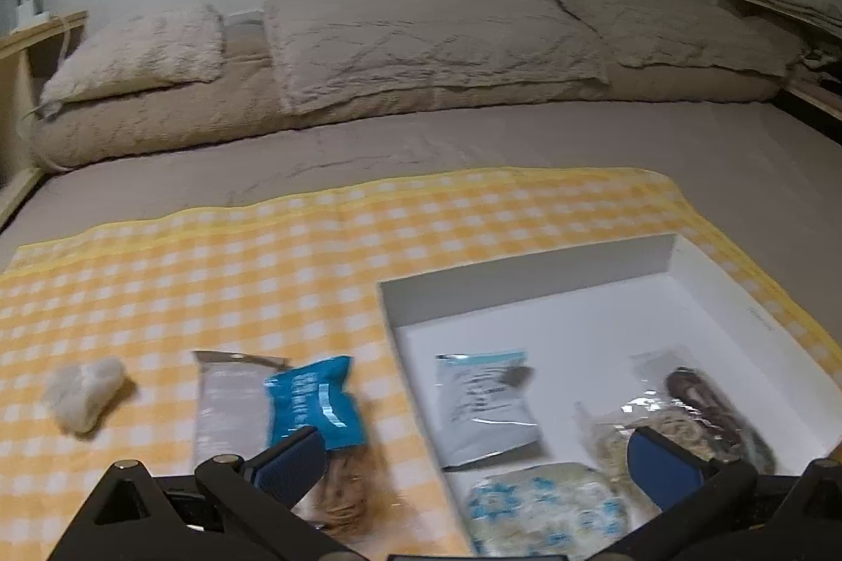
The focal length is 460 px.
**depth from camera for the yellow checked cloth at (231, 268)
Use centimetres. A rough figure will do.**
43cm.

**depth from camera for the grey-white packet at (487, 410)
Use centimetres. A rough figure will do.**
30cm.

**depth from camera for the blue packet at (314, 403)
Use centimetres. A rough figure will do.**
27cm.

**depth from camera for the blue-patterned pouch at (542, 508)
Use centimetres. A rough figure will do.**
23cm.

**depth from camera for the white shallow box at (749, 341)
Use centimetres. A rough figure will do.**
38cm.

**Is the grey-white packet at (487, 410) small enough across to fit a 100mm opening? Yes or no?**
Yes.

